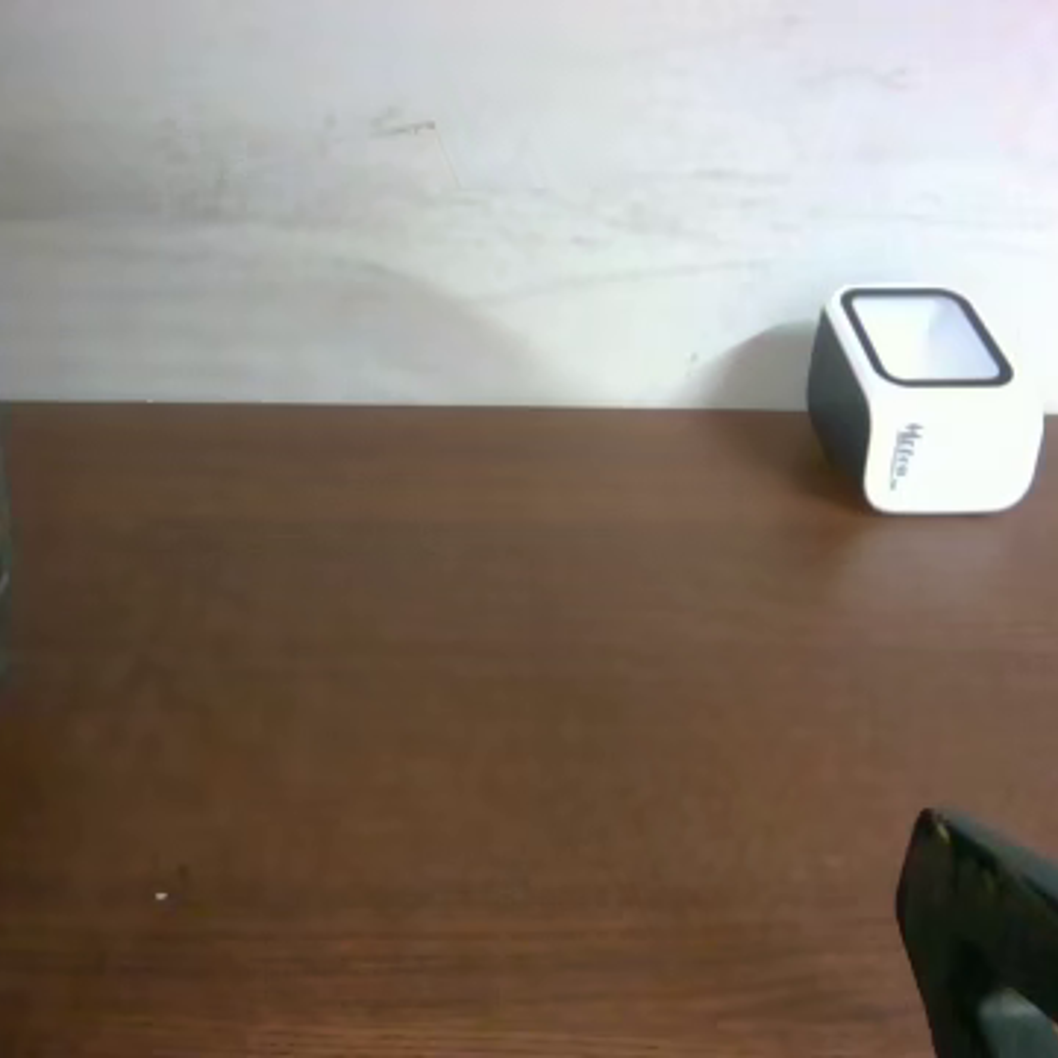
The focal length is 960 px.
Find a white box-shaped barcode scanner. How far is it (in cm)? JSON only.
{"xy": [921, 398], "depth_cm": 47.7}
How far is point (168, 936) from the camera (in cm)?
28.2
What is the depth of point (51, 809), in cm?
32.3
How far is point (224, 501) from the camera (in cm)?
51.1
